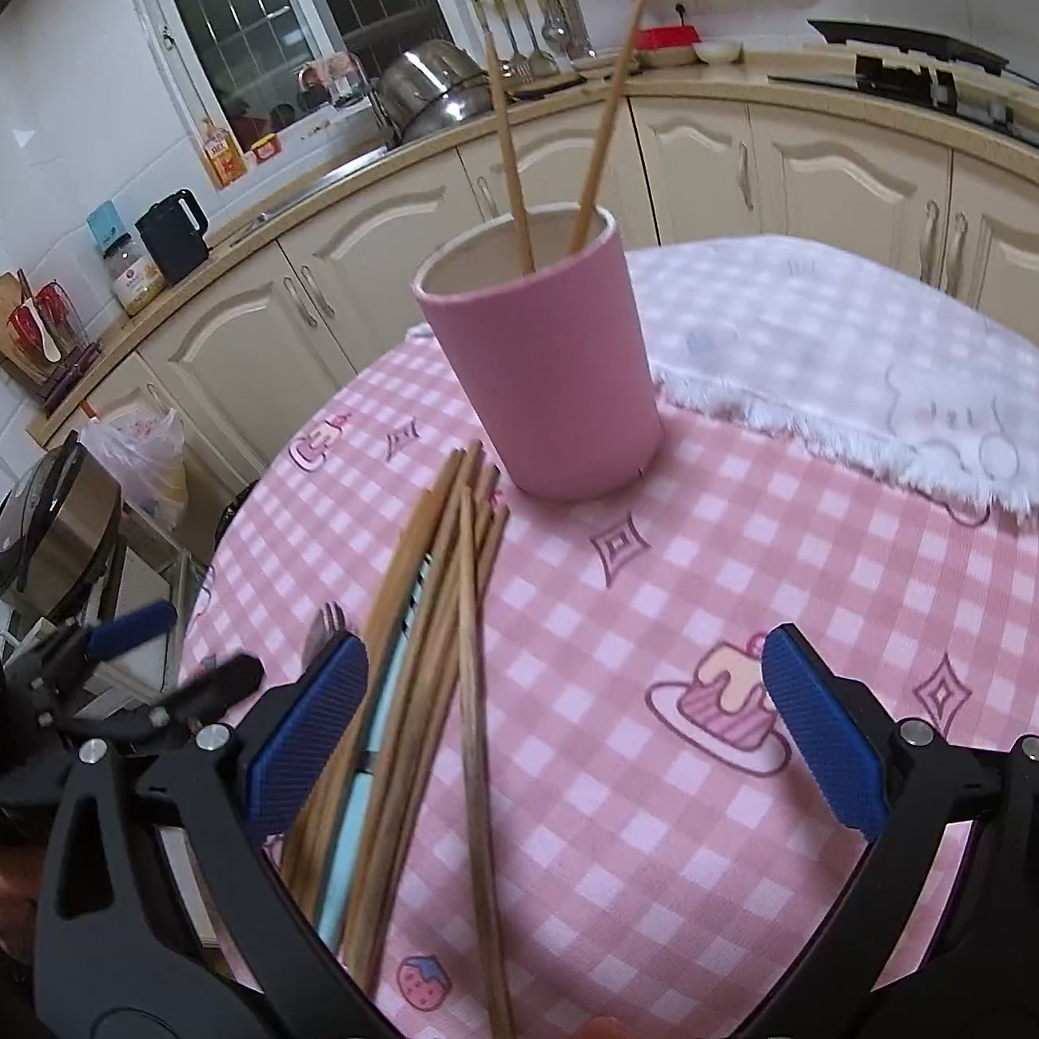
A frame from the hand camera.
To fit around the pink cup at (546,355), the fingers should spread 7.4 cm.
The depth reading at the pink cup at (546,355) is 16.5 cm.
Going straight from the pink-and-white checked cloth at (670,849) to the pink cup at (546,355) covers 17.1 cm.
